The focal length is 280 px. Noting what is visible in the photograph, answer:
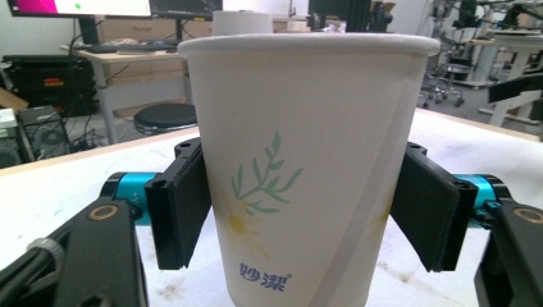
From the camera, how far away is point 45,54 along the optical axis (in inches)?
89.03

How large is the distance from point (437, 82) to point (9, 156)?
15.370 ft

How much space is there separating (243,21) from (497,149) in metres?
0.463

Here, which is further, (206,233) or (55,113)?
(55,113)

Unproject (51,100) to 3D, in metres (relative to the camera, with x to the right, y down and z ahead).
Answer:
(-1.793, -0.431, 2.247)

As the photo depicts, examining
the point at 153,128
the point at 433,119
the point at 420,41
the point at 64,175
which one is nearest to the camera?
the point at 420,41

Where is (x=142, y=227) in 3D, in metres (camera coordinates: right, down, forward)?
(-0.118, 0.067, 0.253)

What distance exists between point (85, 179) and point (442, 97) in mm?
4025

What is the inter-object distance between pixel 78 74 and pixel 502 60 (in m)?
6.213

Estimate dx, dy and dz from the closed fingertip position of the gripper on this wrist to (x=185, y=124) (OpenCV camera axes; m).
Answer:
(-0.364, -0.124, 1.022)

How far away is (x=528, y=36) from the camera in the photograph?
1302 millimetres

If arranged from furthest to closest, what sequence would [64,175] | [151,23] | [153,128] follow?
[151,23] > [153,128] > [64,175]

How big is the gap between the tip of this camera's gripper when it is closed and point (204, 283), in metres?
0.137

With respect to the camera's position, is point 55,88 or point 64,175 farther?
point 55,88

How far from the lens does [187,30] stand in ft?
8.111

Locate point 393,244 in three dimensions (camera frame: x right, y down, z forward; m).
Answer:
(0.108, 0.081, 0.244)

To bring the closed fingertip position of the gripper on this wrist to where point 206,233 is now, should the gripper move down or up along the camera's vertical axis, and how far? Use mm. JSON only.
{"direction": "down", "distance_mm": 65}

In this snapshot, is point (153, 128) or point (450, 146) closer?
point (450, 146)

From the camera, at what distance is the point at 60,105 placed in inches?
90.28

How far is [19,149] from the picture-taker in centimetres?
114.5

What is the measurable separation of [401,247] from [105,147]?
396 mm

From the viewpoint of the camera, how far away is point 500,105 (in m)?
2.248

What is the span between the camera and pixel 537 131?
2455mm

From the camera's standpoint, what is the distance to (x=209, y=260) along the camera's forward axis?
0.724ft

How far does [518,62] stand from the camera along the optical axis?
2.084m

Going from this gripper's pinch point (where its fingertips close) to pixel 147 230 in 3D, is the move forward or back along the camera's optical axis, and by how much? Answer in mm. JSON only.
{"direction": "forward", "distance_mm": 135}

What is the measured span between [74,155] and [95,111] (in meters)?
2.479
